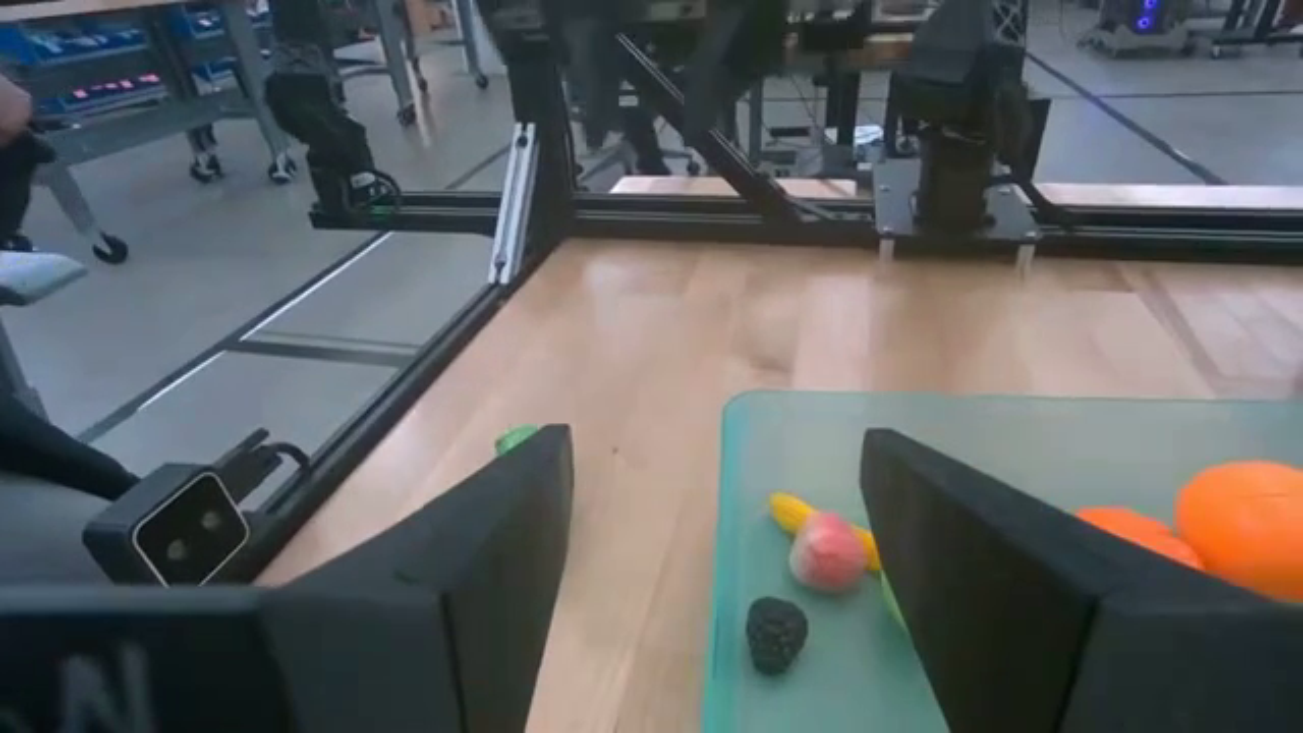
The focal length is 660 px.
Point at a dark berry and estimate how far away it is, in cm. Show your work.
Position in the image: (776, 619)
Edge pixels: (776, 599), (776, 674)
Size in pixels = 674 - 599 = 75 px
True size ~ 2.7 cm
Depth = focal length * true size / size in pixels = 660 * 2.7 / 75 = 23.8 cm
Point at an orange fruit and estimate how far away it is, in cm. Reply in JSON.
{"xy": [1242, 499], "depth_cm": 24.7}
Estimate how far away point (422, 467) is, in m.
0.370
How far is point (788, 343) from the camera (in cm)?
45.2
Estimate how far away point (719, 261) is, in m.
0.572
